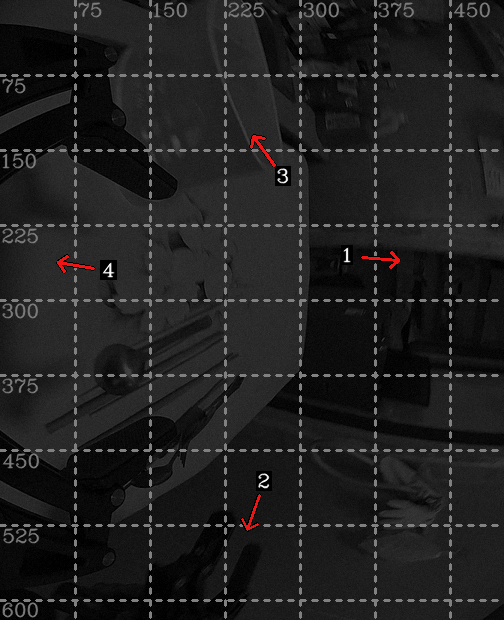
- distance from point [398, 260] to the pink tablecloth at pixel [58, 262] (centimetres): 187.2
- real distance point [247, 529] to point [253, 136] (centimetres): 93.8
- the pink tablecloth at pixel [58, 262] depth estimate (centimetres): 15.4
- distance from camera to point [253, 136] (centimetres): 17.5
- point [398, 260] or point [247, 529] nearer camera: point [247, 529]
